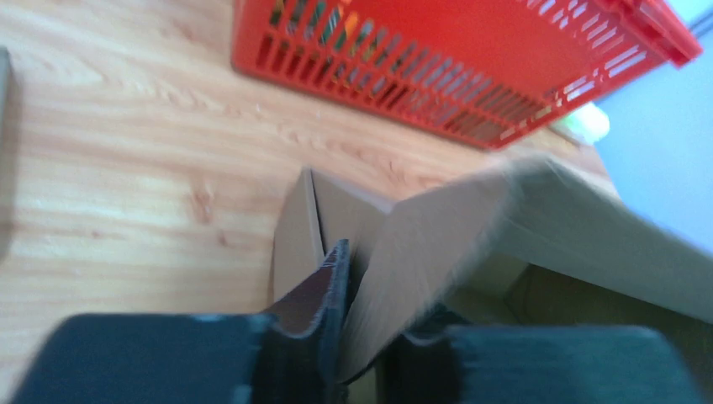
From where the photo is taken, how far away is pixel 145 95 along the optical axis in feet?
0.939

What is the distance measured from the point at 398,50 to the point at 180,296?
26.8 centimetres

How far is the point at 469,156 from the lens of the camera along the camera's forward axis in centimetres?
49.1

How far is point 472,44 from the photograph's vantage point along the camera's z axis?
33.3 cm

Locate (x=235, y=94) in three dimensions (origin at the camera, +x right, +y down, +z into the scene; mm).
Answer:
(-118, -102, 333)

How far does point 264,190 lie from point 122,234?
0.348 feet

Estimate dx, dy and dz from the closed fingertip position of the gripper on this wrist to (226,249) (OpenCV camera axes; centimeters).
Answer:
(-9.8, 1.4, 11.5)

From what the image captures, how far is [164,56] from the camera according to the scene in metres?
0.312

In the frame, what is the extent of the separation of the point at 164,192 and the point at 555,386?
28.0 cm

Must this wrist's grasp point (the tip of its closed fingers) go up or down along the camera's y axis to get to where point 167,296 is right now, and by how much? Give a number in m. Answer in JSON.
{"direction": "down", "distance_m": 0.041}

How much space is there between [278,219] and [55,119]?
164 mm

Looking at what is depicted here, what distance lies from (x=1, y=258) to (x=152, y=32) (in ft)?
0.716

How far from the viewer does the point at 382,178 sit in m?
0.384

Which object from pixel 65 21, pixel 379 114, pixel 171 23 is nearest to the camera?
pixel 65 21

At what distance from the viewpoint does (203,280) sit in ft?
0.807

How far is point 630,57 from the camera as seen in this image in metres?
0.361

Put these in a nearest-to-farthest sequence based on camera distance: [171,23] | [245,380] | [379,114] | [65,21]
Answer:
1. [245,380]
2. [65,21]
3. [171,23]
4. [379,114]

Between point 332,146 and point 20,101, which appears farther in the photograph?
point 332,146

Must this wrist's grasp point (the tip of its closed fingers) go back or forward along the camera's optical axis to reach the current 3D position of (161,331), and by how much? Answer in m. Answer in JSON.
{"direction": "back", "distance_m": 0.117}

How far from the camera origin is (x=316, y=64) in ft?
1.100

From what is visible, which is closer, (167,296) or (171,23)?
(167,296)

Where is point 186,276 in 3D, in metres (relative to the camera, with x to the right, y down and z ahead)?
(-0.118, 0.047, 0.242)

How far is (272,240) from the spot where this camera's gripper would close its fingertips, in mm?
155

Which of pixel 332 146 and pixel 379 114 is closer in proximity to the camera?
pixel 332 146

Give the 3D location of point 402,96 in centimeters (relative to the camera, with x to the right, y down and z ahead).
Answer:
(4.3, -11.9, 39.5)

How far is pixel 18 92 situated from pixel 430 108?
1.167 ft

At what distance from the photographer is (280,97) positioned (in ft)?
1.183
